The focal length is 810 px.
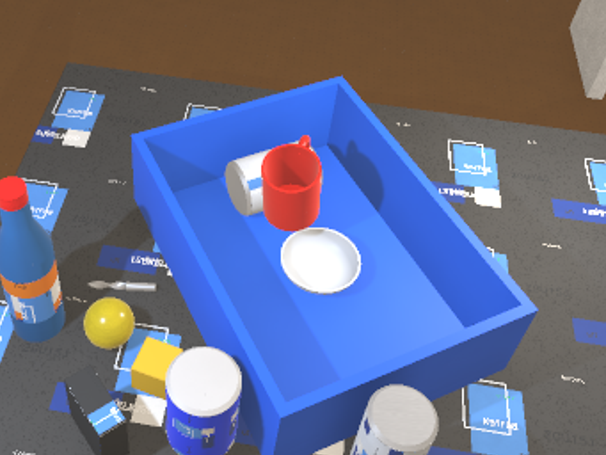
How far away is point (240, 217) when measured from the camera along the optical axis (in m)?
1.062

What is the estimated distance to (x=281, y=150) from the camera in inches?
37.74

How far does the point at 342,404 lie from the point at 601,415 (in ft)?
1.047

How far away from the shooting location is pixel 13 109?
7.271 ft

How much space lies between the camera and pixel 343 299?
1001mm

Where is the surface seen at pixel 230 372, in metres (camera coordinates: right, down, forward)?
(-0.072, 0.140, 0.799)

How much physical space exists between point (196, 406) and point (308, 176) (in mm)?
338

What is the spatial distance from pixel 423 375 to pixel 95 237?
17.21 inches

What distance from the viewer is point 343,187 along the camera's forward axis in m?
1.117

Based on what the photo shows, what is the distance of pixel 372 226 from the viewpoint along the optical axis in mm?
1079

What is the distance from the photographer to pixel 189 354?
2.643 ft

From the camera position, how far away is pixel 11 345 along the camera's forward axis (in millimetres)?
907

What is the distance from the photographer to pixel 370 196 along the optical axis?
3.604 ft

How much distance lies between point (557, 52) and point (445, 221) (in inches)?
74.48

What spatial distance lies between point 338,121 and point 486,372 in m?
0.376

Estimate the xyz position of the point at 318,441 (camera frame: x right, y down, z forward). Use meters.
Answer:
(0.014, 0.217, 0.860)

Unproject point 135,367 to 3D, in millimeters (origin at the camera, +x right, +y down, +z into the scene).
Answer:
(-178, 148, 865)
